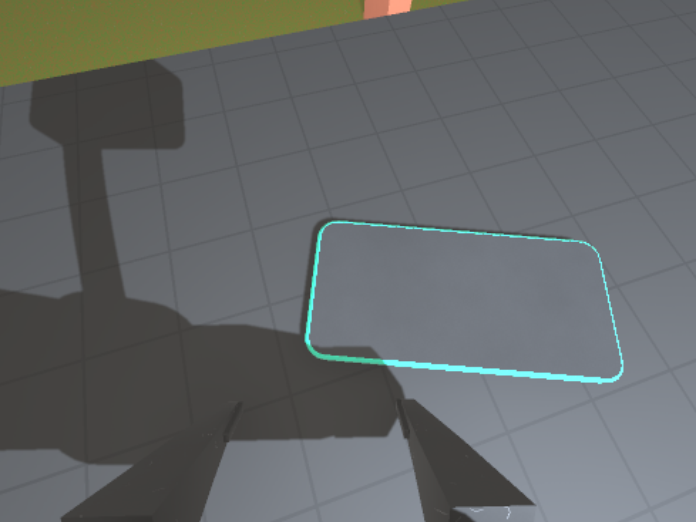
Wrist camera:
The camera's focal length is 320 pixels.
The actual distance between the phone at (461, 302) and the spot at (646, 215) is close to 14.0 cm.
The 3D distance between the spot at (511, 209) and the spot at (49, 215) comes to 28.0 cm.
The distance from the camera to the phone at (461, 302) is 17.0 cm.
